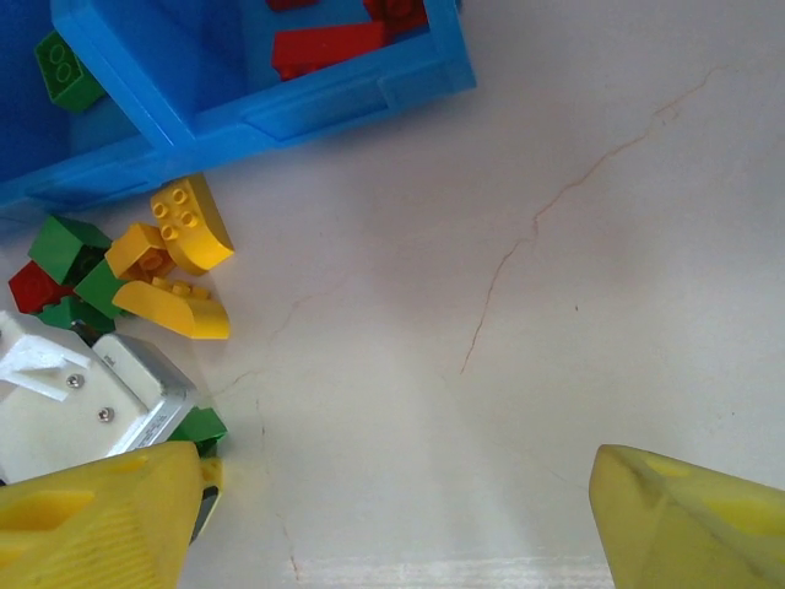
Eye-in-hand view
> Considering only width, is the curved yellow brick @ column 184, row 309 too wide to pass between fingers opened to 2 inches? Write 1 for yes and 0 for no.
0
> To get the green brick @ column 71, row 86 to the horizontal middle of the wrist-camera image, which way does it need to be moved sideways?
right
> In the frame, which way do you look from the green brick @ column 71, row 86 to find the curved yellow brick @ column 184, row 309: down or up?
down
